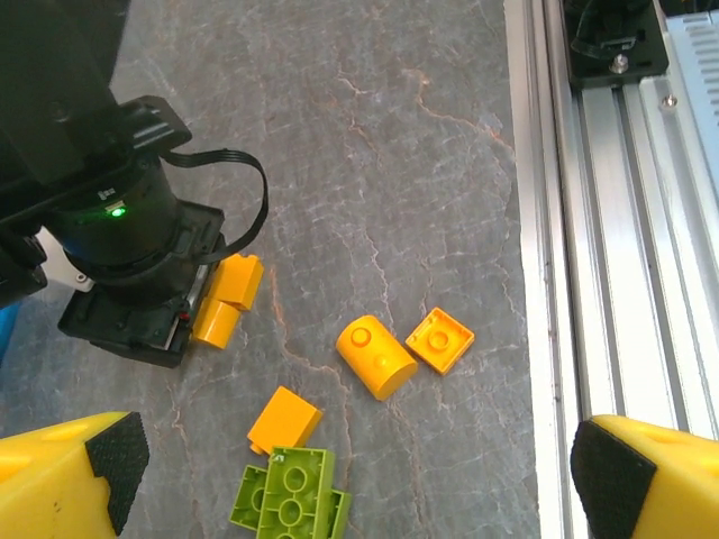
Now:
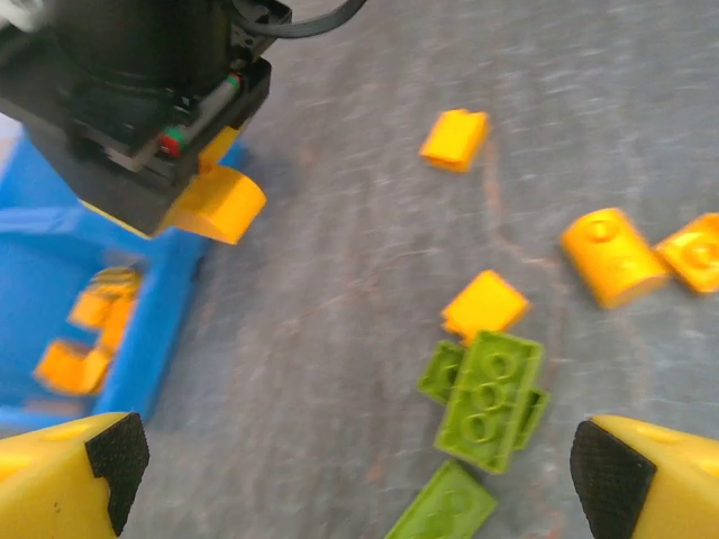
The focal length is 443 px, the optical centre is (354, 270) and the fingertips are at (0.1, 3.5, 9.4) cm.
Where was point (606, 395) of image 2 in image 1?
[394, 477]
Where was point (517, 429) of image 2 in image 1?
[324, 534]
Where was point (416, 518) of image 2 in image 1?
out of view
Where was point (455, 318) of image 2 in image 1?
[259, 439]
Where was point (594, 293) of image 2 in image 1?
[369, 388]
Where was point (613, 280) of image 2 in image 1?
[379, 375]
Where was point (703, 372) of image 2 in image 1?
[456, 437]
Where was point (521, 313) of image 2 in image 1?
[315, 421]
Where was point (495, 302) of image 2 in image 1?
[292, 415]
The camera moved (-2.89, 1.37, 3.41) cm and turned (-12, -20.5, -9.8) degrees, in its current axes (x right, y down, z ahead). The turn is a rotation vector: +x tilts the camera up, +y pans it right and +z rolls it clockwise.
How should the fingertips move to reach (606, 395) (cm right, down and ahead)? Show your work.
Match in image 1: (394, 477)
Lens distortion: small
With the camera's turn undone = (394, 477) rotated by (12, 20.5, 9.8) degrees = (526, 402)
Disparity in x = 526 - 606 = -80 px
Pixels from centre = 526 - 354 = 172 px
Depth = (focal length * move right - pixels from centre * move ahead) / disparity = (443 * (-2.89) - 172 * 3.41) / (-80) = (-1280.27 - 586.52) / (-80) = -1866.79 / (-80) = 23.3 cm
Right of the camera ≈ 13.4 cm
Down from the camera ≈ 6.7 cm
Offset = (right, down, depth) - fingertips = (13.4, 6.7, 23.3) - (0.1, 3.5, 9.4) = (13.3, 3.2, 13.9) cm
If I closed now, would that point be between the fingertips? no
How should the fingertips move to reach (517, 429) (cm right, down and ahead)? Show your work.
Match in image 1: (324, 534)
Lens distortion: small
With the camera's turn undone = (324, 534) rotated by (12, 20.5, 9.8) degrees = (446, 430)
Disparity in x = 446 - 517 = -71 px
Pixels from centre = 446 - 354 = 92 px
Depth = (focal length * move right - pixels from centre * move ahead) / disparity = (443 * (-2.89) - 92 * 3.41) / (-71) = (-1280.27 - 313.72) / (-71) = -1593.99 / (-71) = 22.5 cm
Right of the camera = (x - centre x) * depth / focal length = (517 - 354) * 22.5 / 443 = 8.3 cm
Down from the camera = (y - centre y) * depth / focal length = (429 - 270) * 22.5 / 443 = 8.1 cm
Offset = (right, down, depth) - fingertips = (8.3, 8.1, 22.5) - (0.1, 3.5, 9.4) = (8.2, 4.6, 13.1) cm
If I closed now, would that point be between the fingertips? no
